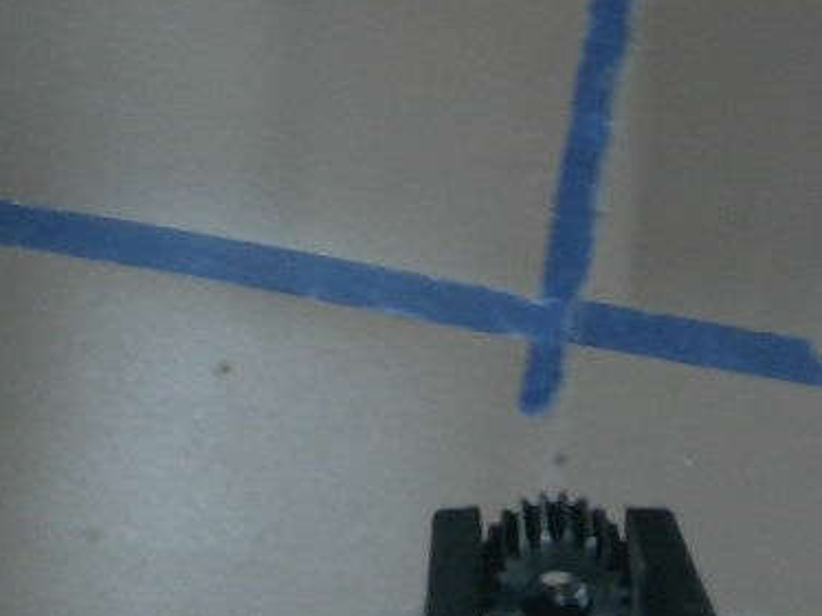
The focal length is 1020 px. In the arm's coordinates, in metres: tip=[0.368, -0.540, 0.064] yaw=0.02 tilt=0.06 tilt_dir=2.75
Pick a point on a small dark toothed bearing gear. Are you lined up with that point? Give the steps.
Small dark toothed bearing gear: at (557, 579)
Spot straight below the gripper: (552, 573)
Error right in the image: about 0.000 m
Error up in the image: about 0.004 m
Image right, in the arm's axes = (cos(yaw), sin(yaw)) = (cos(0.02), sin(0.02)) = (1.000, 0.020)
Image up, in the arm's axes = (-sin(yaw), cos(yaw)) = (-0.020, 1.000)
Move = error right * image right + error up * image up = 0.000 * (1.000, 0.020) + 0.004 * (-0.020, 1.000) = (0.000, 0.004) m
Target = tip + move = (0.368, -0.540) + (0.000, 0.004) = (0.368, -0.536) m
Length of the move = sqrt(0.000^2 + 0.004^2) = 0.004 m
Lined up (within 0.02 m)? 0.004 < 0.02, so yes
